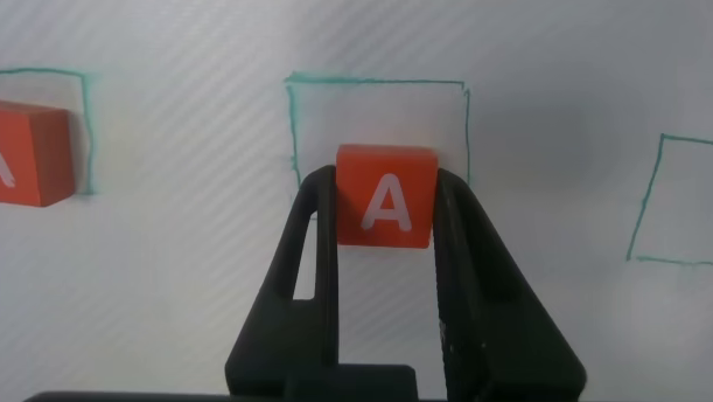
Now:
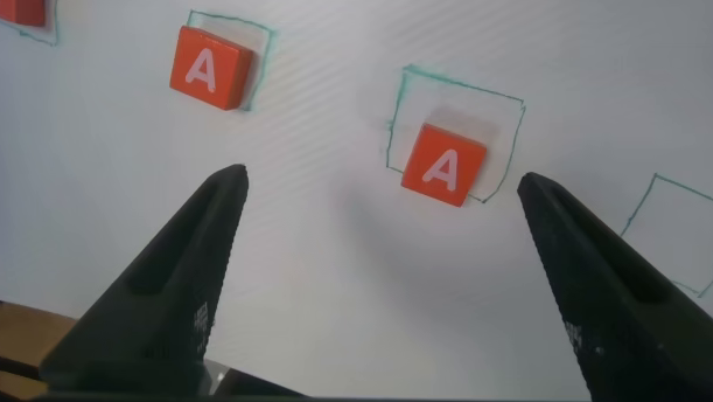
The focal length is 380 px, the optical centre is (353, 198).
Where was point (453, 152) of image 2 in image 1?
[391, 177]
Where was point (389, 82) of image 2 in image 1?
[272, 103]
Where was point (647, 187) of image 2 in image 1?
[655, 152]
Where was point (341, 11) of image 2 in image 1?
[171, 20]
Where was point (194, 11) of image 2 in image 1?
out of view
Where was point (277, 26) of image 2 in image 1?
[89, 67]
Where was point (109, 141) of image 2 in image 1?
out of view
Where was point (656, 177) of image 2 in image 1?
[664, 138]
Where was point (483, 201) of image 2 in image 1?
hidden
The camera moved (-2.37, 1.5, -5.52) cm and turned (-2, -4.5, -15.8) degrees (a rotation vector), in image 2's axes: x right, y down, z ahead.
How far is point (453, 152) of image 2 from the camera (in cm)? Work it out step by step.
In image 1: (391, 177)
Lens distortion: small
Corrected for the turn = (391, 177) rotated by (2, 4.5, 15.8) degrees = (427, 179)
Disparity in y = 179 - 152 = 27 px
Pixels from centre = 179 - 198 = -19 px
Depth = (focal length * move down - pixels from centre * move ahead) / disparity = (380 * 1.5 - (-19) * (-5.52)) / 27 = (570 - 104.88) / 27 = 465.12 / 27 = 17.2 cm
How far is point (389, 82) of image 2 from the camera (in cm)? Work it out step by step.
In image 1: (272, 103)
Lens distortion: small
Corrected for the turn = (272, 103) rotated by (2, 4.5, 15.8) degrees = (332, 76)
Disparity in x = 332 - 389 = -57 px
Pixels from centre = 332 - 353 = -21 px
Depth = (focal length * move right - pixels from centre * move ahead) / disparity = (380 * (-2.37) - (-21) * (-5.52)) / (-57) = (-900.6 - 115.92) / (-57) = -1016.52 / (-57) = 17.8 cm
